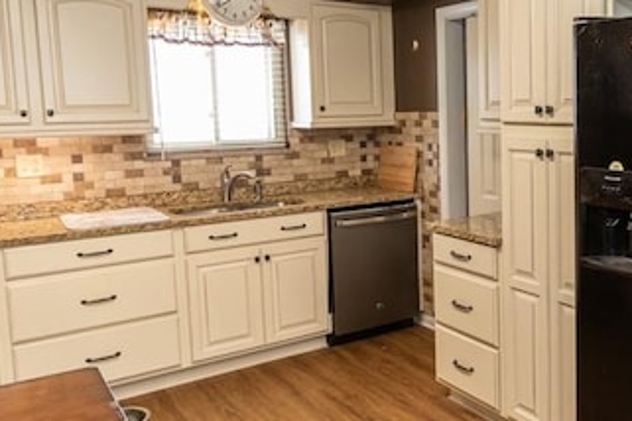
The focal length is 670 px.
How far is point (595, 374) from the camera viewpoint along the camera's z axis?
2032mm

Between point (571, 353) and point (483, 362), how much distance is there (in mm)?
556

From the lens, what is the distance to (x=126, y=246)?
351 cm

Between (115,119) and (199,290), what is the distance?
99 cm

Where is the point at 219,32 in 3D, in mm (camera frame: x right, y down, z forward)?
(-551, -1059, 4060)

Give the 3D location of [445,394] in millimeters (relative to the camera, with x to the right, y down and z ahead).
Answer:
(658, 920, 3326)

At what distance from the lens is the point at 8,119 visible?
11.4 ft

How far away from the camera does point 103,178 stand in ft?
12.9

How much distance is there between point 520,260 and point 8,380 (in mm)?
2367

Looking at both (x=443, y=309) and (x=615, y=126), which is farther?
(x=443, y=309)

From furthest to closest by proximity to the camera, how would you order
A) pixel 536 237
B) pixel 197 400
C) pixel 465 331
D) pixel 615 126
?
pixel 197 400 > pixel 465 331 > pixel 536 237 > pixel 615 126

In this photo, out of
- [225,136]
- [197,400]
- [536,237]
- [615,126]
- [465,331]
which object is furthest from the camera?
[225,136]

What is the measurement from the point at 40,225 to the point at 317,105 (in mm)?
1657

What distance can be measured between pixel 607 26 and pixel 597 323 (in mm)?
922

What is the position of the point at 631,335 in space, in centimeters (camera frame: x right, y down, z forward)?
(94, 38, 189)

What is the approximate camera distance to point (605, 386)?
200cm

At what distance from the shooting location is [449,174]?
13.3 ft

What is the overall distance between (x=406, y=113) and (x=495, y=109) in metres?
0.79

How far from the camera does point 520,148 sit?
254 centimetres

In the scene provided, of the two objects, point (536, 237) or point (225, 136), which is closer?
point (536, 237)

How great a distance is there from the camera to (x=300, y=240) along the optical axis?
3929 mm

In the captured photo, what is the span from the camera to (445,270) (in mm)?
3111

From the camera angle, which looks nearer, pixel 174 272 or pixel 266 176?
pixel 174 272
